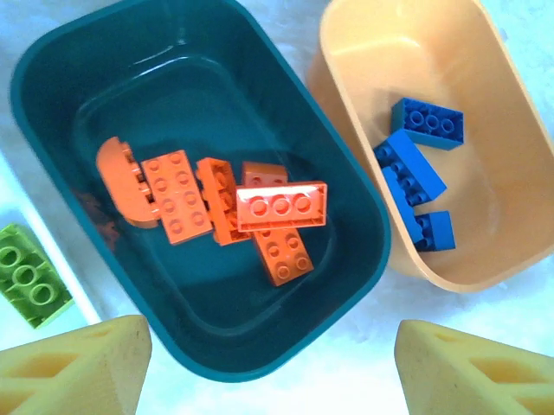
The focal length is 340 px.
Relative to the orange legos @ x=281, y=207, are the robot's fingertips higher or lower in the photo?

Lower.

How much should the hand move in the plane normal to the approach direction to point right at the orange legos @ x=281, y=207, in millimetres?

Right by 6 mm, down by 35 mm.

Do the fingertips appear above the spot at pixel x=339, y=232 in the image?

No.

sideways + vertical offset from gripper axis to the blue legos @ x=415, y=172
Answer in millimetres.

Right by 116 mm, down by 22 mm.

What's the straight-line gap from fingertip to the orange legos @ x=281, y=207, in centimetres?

15.7 cm.

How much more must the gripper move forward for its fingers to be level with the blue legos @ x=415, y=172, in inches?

7.7 in.

